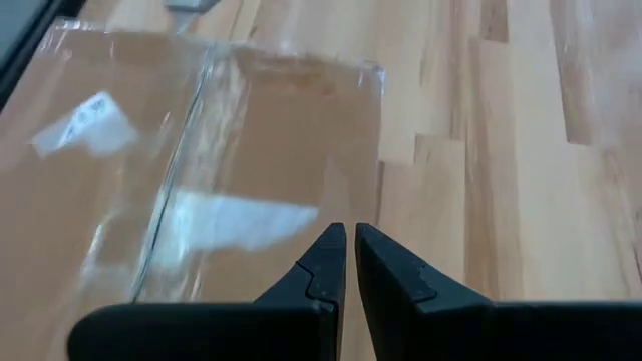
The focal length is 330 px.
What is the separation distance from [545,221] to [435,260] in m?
0.097

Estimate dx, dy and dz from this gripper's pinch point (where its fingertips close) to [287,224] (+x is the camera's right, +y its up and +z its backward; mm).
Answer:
(-39, -13, -147)

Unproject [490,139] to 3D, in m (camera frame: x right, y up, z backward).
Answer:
(0.147, 0.039, -0.286)

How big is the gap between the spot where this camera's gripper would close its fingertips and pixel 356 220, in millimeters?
150

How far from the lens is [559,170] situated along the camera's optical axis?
0.899 ft

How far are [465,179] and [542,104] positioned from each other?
113 millimetres

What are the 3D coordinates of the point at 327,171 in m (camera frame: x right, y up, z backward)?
(0.003, 0.010, -0.274)

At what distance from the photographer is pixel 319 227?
0.256 meters

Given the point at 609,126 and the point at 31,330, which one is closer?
the point at 31,330

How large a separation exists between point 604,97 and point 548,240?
0.162m

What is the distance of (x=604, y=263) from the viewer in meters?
0.245

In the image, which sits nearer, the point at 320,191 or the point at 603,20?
the point at 320,191

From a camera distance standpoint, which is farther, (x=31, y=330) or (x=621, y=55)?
(x=621, y=55)

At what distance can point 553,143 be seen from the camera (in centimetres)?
28.4

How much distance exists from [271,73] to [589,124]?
0.973ft

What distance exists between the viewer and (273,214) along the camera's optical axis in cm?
25.9

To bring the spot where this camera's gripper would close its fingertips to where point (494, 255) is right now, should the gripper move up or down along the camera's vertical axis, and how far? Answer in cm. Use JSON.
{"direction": "down", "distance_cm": 3.6}

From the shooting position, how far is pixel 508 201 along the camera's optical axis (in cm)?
26.4

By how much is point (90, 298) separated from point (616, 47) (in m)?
0.525

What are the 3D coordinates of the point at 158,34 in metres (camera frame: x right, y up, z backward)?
(-0.167, 0.151, -0.326)

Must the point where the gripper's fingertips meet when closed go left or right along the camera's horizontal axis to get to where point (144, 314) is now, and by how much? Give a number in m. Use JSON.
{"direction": "left", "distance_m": 0.029}

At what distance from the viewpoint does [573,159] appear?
0.913ft

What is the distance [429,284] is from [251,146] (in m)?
0.238

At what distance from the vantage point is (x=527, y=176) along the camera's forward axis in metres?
0.272

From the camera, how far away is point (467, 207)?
0.262m
